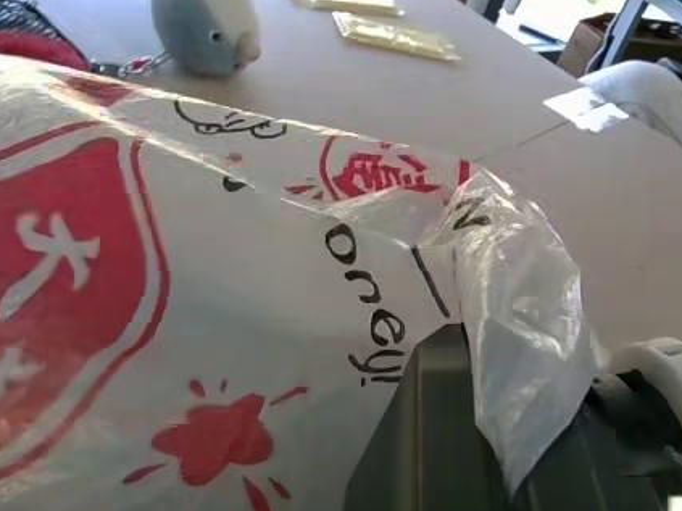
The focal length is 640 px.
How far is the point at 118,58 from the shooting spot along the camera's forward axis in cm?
46.1

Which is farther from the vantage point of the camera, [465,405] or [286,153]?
[286,153]

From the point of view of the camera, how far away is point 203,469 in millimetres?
102

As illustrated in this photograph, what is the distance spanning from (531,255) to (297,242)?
0.130 ft

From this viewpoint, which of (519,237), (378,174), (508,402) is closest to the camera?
(508,402)

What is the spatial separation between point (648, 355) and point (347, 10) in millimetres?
612

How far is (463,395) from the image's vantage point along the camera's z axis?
0.220 ft

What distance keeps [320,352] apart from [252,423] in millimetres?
16

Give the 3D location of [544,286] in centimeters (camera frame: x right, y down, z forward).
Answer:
(2.7, 0.4, 8.1)

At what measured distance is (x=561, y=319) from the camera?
0.076 meters

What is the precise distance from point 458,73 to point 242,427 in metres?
0.575

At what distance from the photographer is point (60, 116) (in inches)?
5.00

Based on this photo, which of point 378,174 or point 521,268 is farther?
point 378,174

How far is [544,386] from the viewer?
0.216ft

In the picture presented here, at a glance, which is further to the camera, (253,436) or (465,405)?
(253,436)

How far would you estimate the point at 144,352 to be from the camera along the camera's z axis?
0.104 meters

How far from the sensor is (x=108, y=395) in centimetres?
10.5

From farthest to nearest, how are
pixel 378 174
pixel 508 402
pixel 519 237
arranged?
pixel 378 174, pixel 519 237, pixel 508 402

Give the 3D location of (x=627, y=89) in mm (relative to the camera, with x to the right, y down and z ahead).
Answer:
(328, -191, 705)

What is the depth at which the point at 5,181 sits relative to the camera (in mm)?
118

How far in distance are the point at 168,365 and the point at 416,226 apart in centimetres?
4.8

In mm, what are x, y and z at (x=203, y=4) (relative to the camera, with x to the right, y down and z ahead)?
(-92, -171, 453)
